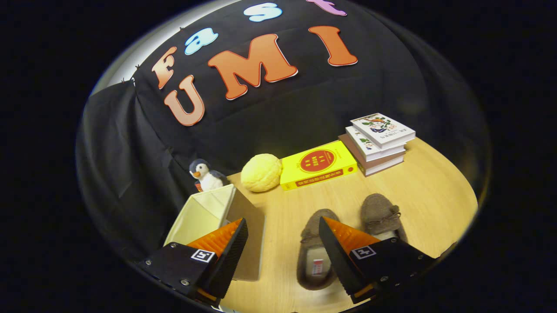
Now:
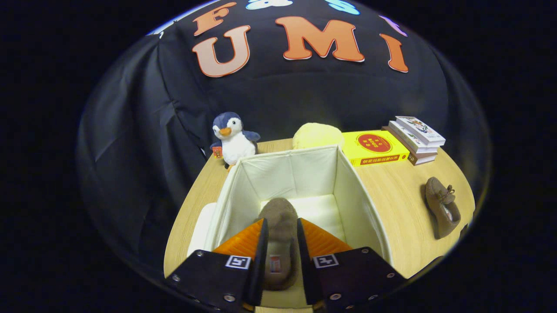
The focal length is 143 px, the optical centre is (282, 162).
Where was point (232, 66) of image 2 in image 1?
[196, 115]
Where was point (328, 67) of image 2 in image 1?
[267, 93]
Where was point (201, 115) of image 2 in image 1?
[193, 155]
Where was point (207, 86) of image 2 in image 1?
[188, 132]
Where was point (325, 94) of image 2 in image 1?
[273, 121]
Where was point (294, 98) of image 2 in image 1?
[250, 132]
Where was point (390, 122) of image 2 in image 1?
[346, 129]
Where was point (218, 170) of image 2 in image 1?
hidden
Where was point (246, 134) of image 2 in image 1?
[212, 174]
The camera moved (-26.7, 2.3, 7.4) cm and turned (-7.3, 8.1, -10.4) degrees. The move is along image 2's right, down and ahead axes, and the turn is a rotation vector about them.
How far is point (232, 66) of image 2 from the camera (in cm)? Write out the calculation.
Same point in image 1: (196, 115)
Lens distortion: too large to triangulate
Estimated depth ≈ 45.9 cm
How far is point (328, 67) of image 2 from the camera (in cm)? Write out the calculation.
Same point in image 1: (267, 93)
Lens distortion: too large to triangulate
Estimated depth ≈ 43.7 cm
